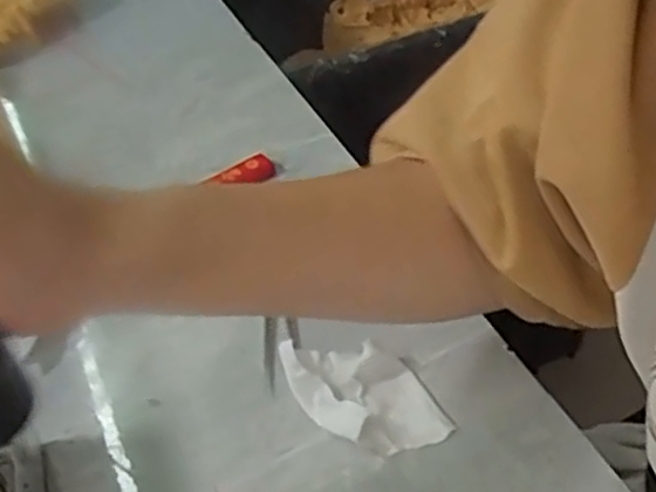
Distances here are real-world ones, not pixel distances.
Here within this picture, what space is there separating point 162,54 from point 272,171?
181 millimetres

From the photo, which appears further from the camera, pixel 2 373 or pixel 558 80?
pixel 558 80

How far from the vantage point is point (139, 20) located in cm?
69.2

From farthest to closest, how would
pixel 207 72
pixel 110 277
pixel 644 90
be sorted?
pixel 207 72 > pixel 644 90 > pixel 110 277

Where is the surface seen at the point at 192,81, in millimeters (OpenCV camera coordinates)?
(-100, -121, 591)

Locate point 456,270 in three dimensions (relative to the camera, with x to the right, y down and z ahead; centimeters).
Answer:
(5.2, 1.0, 32.3)

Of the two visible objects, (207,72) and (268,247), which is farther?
(207,72)

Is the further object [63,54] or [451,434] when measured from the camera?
[63,54]

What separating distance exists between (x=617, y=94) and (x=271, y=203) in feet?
0.38

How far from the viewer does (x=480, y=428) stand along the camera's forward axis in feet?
1.20

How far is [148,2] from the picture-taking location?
2.343 ft

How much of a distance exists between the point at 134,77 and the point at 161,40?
0.08 metres

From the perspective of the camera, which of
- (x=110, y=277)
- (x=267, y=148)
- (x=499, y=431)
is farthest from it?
(x=267, y=148)

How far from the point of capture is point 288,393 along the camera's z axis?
0.39 meters

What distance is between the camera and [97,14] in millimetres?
684

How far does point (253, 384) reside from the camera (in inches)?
15.55

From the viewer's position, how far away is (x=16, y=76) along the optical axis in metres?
0.61

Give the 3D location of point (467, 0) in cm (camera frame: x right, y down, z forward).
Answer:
(19.8, -34.6, 113.3)

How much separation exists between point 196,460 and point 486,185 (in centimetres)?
18.1

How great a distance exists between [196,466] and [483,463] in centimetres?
13.0

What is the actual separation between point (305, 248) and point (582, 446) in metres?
0.17

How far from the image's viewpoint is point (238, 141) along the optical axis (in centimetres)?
53.1

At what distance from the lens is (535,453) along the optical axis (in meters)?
0.35
